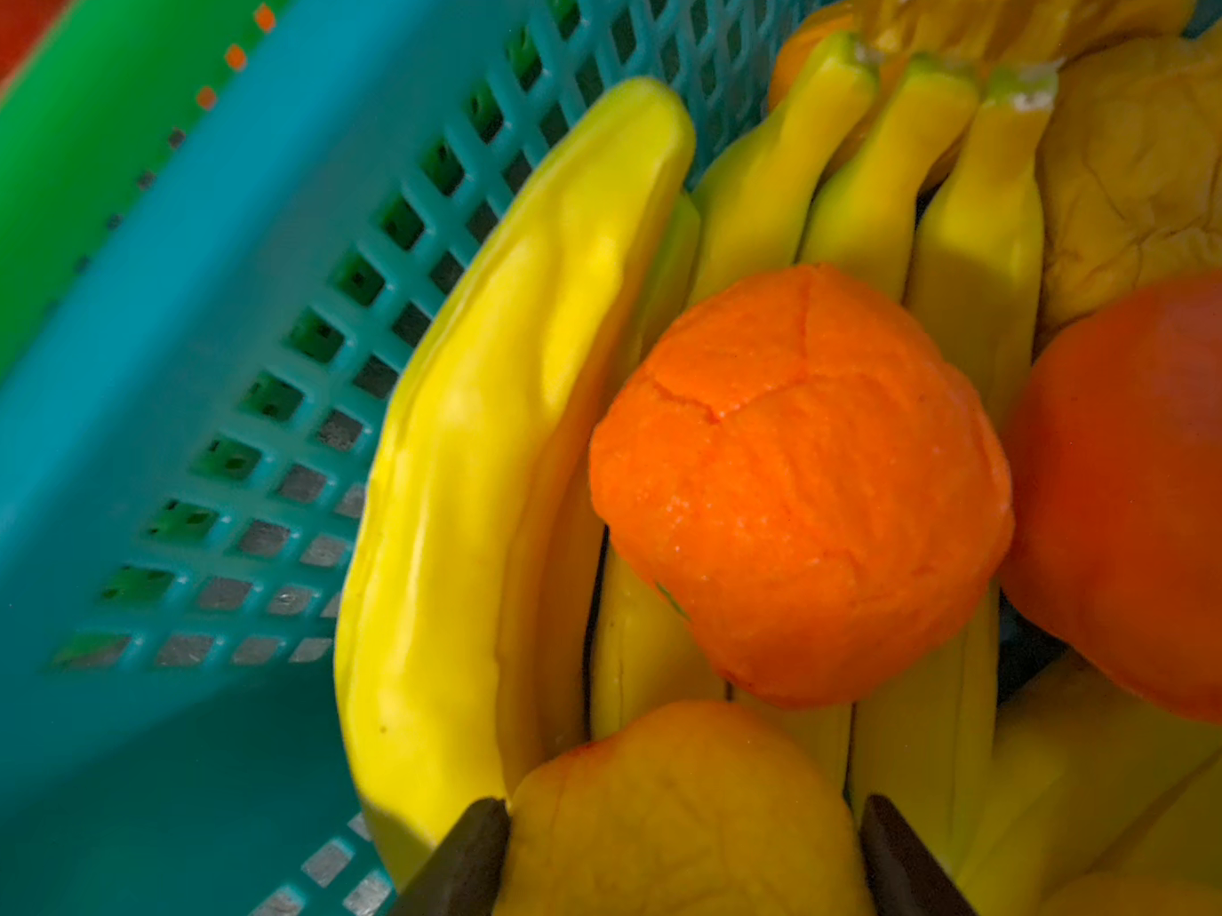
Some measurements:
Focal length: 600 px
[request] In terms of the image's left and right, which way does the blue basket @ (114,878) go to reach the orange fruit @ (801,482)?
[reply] Right
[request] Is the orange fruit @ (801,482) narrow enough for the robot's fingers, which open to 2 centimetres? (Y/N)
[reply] N
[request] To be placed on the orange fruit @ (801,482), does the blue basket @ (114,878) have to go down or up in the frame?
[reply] Up
